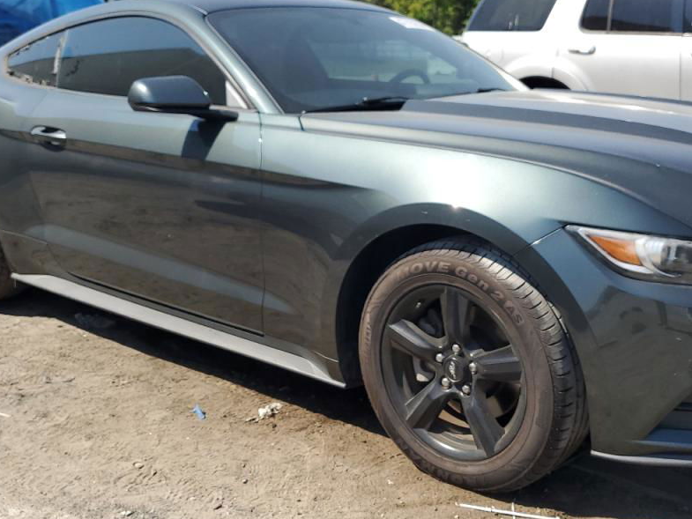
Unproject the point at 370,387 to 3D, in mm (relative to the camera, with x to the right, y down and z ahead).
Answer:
(85, 434, 3225)

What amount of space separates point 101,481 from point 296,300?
0.89m

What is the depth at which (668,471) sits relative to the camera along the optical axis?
321 cm

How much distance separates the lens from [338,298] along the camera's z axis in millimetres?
3231

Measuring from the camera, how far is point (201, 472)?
332 centimetres

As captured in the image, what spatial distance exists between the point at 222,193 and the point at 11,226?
1.58 m

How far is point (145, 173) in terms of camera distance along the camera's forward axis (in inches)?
152

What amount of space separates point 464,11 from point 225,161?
6900cm

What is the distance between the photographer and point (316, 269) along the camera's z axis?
328 cm

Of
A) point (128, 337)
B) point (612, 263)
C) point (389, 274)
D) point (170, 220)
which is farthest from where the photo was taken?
point (128, 337)

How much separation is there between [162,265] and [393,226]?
1.23 m

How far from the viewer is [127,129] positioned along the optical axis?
156 inches

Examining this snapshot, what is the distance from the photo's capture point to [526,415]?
279 cm

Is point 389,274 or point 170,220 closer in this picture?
point 389,274

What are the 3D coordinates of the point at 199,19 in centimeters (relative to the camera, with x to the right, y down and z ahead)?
(-59, -97, 386)

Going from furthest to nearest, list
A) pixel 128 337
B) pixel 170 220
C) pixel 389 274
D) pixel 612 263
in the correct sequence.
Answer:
pixel 128 337 → pixel 170 220 → pixel 389 274 → pixel 612 263

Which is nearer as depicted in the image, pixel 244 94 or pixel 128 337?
pixel 244 94

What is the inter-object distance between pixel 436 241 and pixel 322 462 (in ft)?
3.06

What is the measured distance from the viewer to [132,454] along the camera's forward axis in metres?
3.48

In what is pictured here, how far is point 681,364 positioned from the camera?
2.55 m

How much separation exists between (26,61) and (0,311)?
1.32 metres

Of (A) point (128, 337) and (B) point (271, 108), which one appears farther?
(A) point (128, 337)

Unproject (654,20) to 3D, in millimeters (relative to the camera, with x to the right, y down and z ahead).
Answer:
(2565, -1990, 7619)
